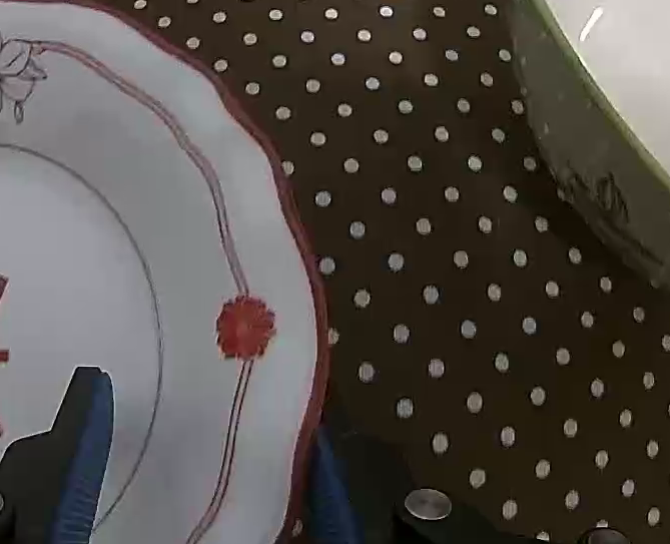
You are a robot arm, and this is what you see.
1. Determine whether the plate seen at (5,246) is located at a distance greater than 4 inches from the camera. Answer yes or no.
Yes
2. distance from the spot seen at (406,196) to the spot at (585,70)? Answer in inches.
2.8 inches
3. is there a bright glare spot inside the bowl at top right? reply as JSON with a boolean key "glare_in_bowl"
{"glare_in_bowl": true}
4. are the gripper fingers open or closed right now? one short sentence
The gripper fingers are open.
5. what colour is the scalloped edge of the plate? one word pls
Red
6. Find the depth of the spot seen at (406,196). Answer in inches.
5.9 inches
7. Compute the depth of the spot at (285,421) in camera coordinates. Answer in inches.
4.0 inches
